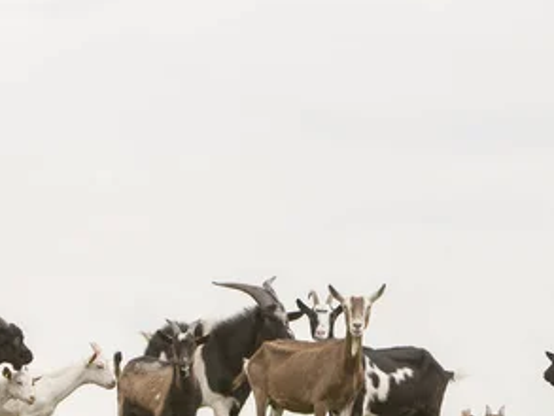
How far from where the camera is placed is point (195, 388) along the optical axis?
21662mm

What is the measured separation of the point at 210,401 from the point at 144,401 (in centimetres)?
116

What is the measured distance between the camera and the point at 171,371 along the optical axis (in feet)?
73.2

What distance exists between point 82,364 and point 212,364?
208cm

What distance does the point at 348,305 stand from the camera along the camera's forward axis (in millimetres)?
19908

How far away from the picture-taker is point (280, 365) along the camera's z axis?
71.0 feet

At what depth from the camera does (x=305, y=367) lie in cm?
2128

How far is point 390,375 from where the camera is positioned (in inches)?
928

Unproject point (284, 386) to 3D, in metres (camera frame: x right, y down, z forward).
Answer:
(0.10, 2.46, 21.47)

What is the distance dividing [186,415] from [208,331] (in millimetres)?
2086

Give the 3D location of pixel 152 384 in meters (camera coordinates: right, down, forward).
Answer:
(-1.79, 2.54, 22.41)

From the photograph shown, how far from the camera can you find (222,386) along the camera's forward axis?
23.1m

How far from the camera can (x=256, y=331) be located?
23.8 metres

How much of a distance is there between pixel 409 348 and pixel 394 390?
3.03ft

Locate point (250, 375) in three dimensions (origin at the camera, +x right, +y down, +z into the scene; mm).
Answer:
(-375, 2368, 22059)

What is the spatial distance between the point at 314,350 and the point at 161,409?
7.54 feet

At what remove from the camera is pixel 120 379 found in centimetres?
2293

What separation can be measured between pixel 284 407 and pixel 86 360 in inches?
117
